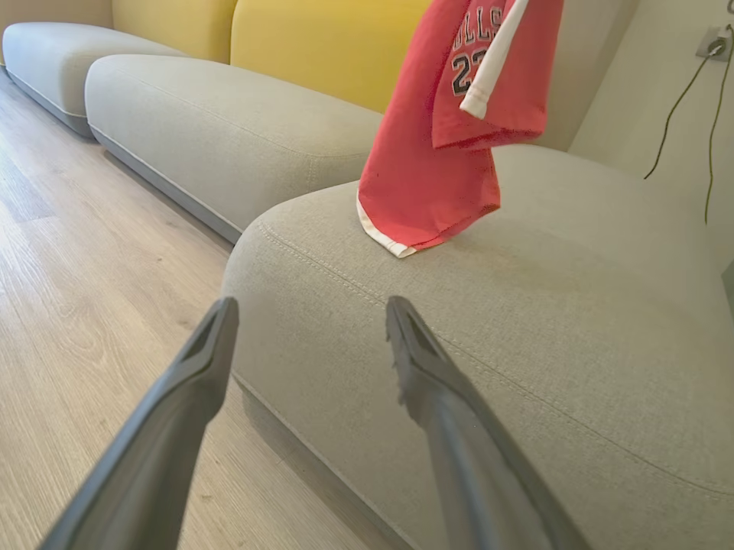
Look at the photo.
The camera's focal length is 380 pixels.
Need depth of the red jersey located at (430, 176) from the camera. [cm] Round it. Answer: 39
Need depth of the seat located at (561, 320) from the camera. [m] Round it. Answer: 0.36
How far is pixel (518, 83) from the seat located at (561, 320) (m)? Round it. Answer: 0.21
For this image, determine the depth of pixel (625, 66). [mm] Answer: 1199
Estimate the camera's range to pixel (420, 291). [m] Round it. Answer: 0.36
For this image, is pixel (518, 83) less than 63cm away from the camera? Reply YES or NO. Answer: YES
